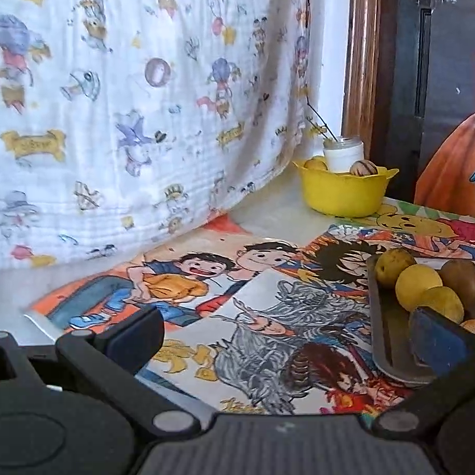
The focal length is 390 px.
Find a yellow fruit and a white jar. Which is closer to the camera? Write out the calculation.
Yellow fruit: pixel (393, 260), depth ≈ 45.7 cm
White jar: pixel (341, 152), depth ≈ 73.0 cm
Depths: 45.7 < 73.0
Answer: yellow fruit
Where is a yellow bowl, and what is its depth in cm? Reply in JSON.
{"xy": [339, 194], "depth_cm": 72.7}
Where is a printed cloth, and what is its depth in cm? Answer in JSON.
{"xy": [88, 49], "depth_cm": 31.8}
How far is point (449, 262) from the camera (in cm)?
42.3
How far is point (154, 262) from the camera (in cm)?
48.4
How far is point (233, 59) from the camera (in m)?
0.52
